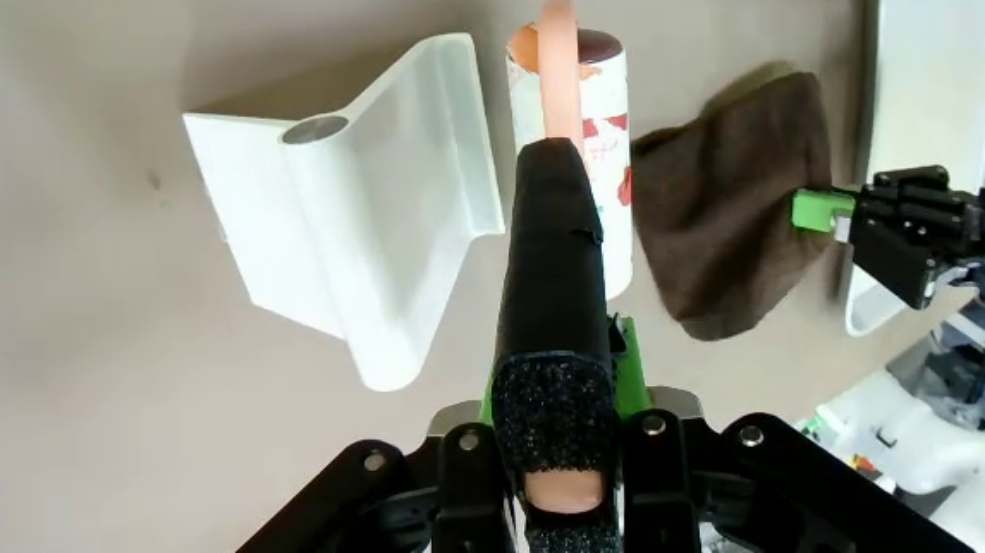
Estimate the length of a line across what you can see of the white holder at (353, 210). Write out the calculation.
Actual span ≈ 13.2 cm
Opposite edges: (239, 268), (495, 188)
Apparent span = sqrt((495 - 239)^2 + (268 - 188)^2) = 268 px
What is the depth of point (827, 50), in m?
0.395
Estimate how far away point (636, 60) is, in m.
0.333
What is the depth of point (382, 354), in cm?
22.7
